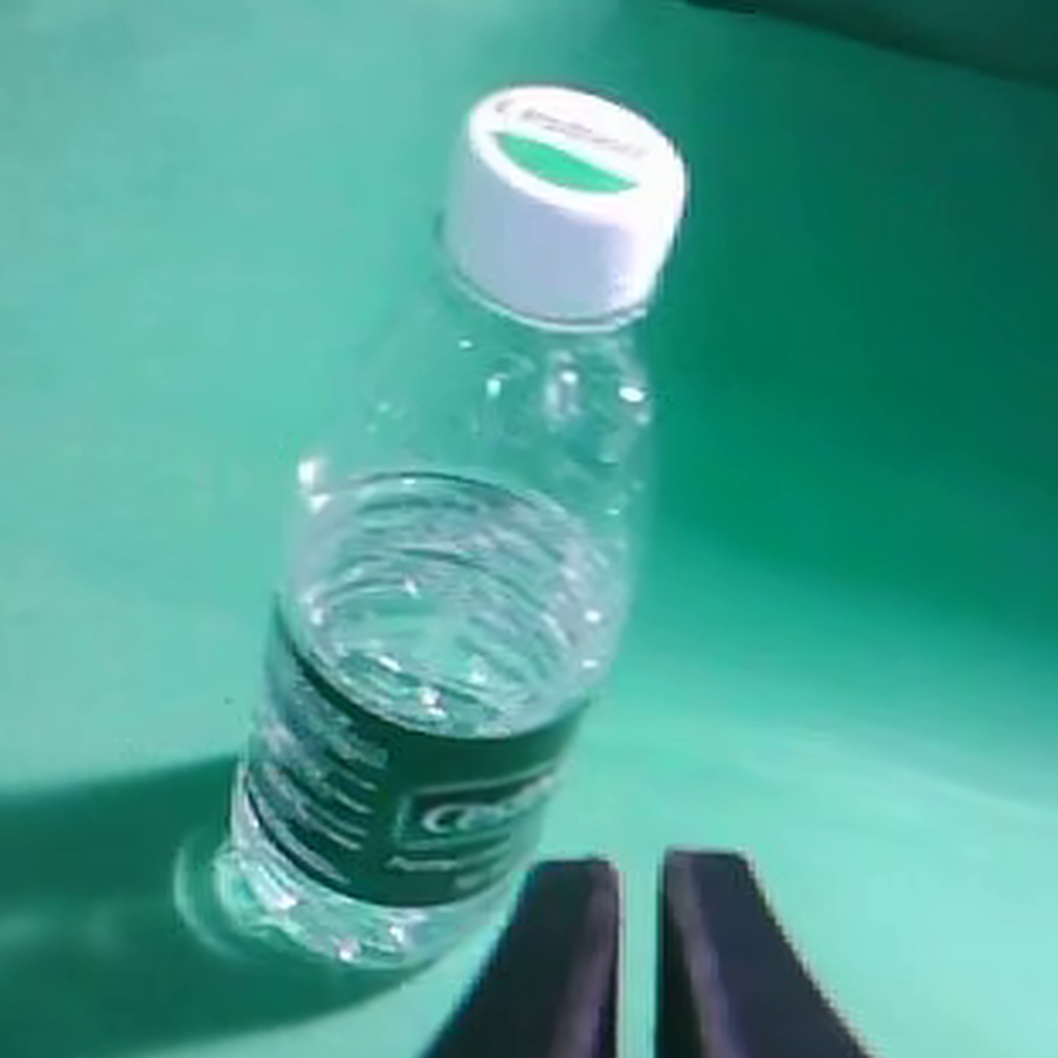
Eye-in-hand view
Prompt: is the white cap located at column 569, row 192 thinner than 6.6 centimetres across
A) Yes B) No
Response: A) Yes

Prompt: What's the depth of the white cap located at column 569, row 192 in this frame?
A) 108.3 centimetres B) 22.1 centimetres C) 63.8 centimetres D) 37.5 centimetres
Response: B) 22.1 centimetres

